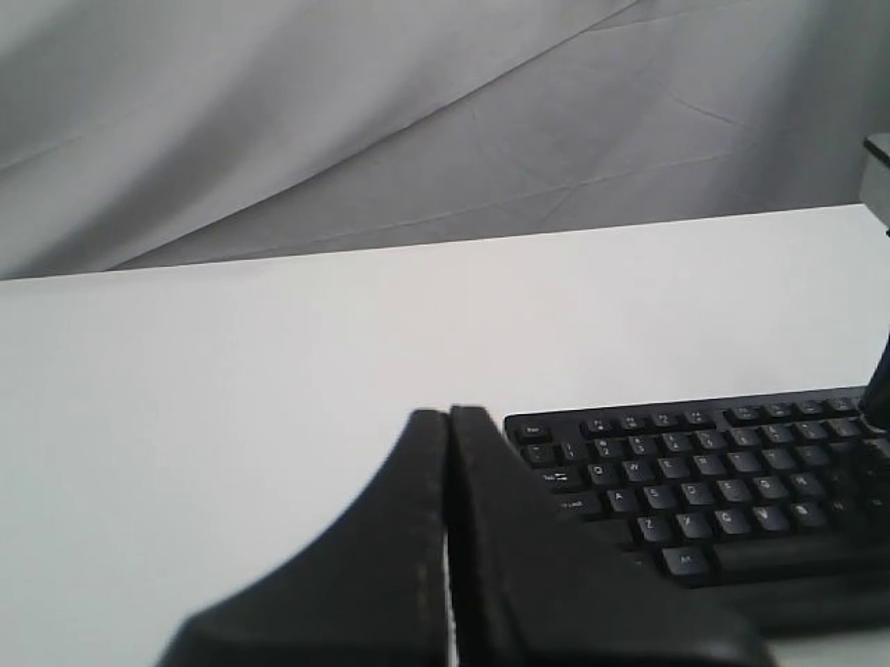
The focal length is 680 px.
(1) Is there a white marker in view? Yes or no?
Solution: No
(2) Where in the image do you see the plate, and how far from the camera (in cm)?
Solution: No plate in this image
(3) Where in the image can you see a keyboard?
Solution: (696, 487)
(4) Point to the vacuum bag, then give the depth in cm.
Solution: Not visible
